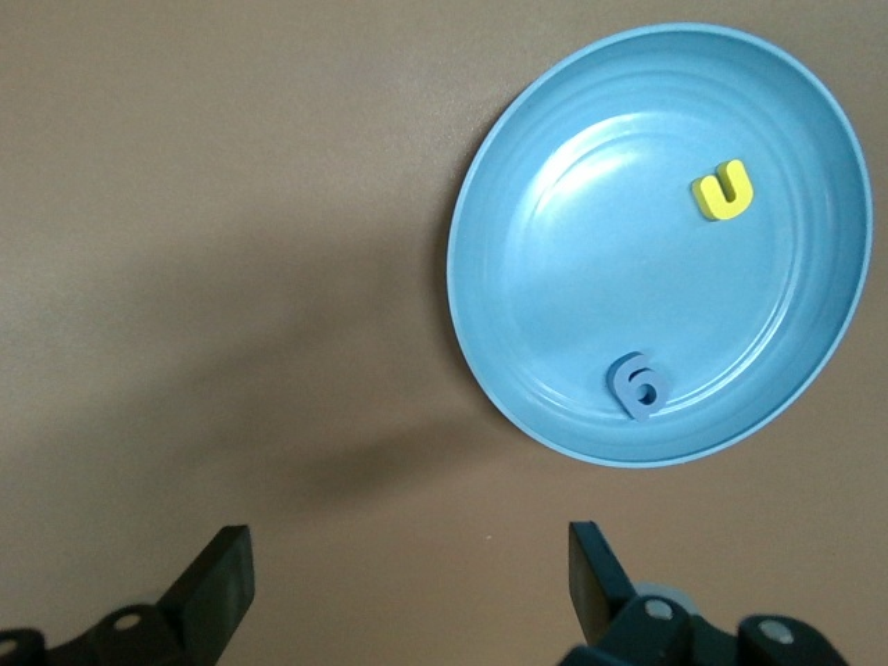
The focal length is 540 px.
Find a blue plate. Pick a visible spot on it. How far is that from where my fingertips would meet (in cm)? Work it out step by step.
Where the fingertips would meet: pixel (411, 530), depth: about 16.4 cm
Blue plate: pixel (583, 278), depth: about 25.9 cm
Forward = object depth - fingertip depth = 25.9 - 16.4 = 9.5 cm
Right of the fingertips: about 7.7 cm
Down from the fingertips: about -8.7 cm
Distance = sqrt(forward^2 + right^2 + down^2) = sqrt(9.5^2 + 7.7^2 + (-8.7)^2) = 15.0 cm
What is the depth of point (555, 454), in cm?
28.5
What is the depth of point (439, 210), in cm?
24.9
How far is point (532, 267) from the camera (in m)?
0.254
